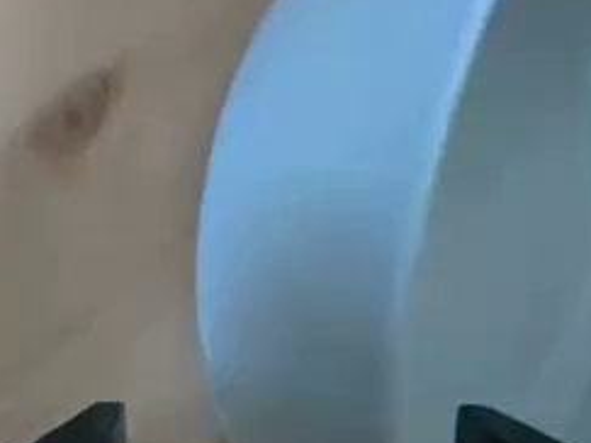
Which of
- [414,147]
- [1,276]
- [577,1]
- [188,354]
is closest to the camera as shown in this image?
[414,147]

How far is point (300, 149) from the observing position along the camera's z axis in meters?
0.084

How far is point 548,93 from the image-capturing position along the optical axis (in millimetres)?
179

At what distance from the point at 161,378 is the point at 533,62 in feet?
0.335

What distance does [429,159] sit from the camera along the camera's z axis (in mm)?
70

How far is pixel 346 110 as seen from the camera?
0.260 ft

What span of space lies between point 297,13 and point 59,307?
56mm

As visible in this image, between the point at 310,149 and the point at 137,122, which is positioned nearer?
the point at 310,149

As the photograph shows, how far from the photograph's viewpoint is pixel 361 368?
0.248 feet

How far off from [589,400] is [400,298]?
0.143 meters

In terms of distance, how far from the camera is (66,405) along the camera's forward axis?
0.119 metres

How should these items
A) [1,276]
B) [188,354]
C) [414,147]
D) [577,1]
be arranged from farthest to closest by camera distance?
1. [577,1]
2. [188,354]
3. [1,276]
4. [414,147]

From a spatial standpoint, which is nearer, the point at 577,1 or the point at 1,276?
the point at 1,276

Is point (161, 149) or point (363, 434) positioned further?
point (161, 149)

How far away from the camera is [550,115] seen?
0.183 meters

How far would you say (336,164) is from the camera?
0.259 ft

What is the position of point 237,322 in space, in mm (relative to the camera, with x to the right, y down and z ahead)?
(-7, 12, 94)

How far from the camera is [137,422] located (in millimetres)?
128

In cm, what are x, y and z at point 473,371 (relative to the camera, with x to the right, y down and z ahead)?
(4.0, 3.5, 18.3)

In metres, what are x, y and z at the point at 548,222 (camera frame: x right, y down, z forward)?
(0.059, 0.001, 0.194)

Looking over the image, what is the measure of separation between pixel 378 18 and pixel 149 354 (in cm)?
7.1

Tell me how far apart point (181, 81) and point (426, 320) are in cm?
7.6
